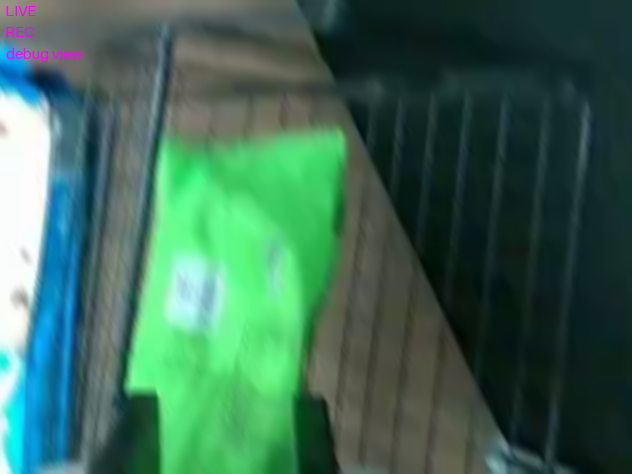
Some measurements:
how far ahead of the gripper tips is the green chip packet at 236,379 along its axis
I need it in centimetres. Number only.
2.3
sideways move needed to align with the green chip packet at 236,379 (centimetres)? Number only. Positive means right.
+0.1
